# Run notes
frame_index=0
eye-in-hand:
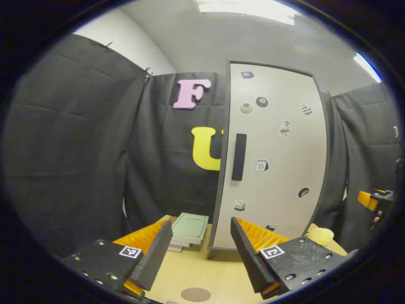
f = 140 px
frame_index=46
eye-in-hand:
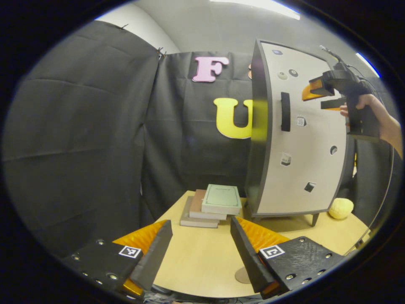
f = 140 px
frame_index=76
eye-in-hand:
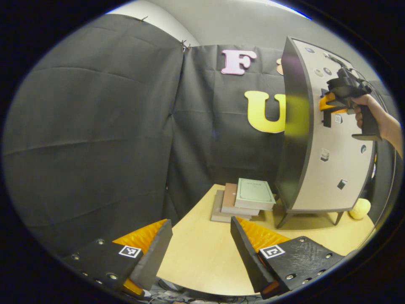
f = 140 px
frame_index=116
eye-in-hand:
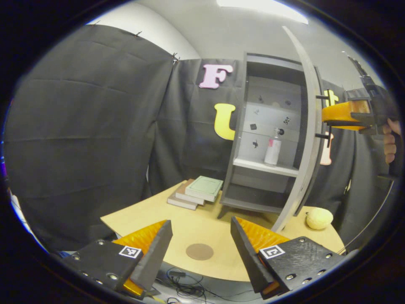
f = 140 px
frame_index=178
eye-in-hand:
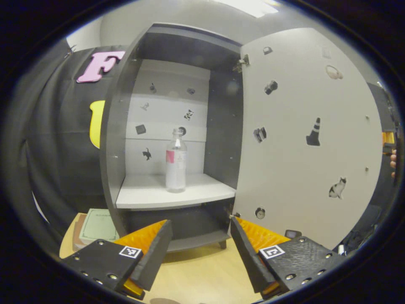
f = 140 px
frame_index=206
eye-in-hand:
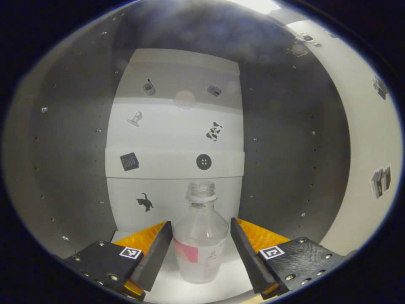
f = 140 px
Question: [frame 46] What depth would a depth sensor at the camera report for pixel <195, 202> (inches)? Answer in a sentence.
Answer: It's 25.7 inches away.

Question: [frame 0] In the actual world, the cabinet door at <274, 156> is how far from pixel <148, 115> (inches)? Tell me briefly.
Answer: About 40.1 inches.

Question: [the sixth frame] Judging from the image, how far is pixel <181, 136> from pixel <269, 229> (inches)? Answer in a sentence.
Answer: The distance is about 13.7 inches.

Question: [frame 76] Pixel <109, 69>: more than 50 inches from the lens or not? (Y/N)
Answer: N

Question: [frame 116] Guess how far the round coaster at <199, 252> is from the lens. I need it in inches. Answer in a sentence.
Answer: The depth is 15.1 inches.

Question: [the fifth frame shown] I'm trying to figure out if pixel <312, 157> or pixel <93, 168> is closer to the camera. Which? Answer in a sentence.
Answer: Pixel <312, 157> is closest.

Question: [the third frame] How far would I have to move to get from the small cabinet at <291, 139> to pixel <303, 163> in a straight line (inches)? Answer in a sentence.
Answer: It's about 8.1 inches.

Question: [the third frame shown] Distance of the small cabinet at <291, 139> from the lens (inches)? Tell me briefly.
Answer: Close to 20.8 inches.

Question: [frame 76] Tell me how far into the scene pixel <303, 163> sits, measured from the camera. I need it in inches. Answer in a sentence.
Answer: Its depth is about 14.4 inches.

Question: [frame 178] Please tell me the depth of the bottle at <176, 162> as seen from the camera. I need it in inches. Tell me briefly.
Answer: 15.1 inches from the camera.

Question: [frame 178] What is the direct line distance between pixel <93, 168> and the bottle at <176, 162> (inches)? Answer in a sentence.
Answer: That's roughly 22.7 inches.

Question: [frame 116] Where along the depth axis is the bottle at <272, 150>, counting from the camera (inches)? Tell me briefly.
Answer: Close to 23.1 inches.

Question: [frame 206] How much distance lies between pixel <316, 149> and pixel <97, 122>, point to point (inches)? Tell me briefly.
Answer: 16.3 inches

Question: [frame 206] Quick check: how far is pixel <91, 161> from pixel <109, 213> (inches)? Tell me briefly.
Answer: Roughly 6.2 inches.

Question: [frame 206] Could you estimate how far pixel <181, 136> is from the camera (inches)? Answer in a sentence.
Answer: I'd say 13.1 inches.

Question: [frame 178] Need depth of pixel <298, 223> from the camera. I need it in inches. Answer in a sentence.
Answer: It's 8.3 inches away.

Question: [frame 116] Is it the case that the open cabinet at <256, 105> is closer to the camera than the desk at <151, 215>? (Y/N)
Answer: N

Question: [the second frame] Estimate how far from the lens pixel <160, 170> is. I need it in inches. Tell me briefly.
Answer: Roughly 39.0 inches.

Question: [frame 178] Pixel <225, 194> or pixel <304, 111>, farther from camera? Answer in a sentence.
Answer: Pixel <225, 194> is further away.

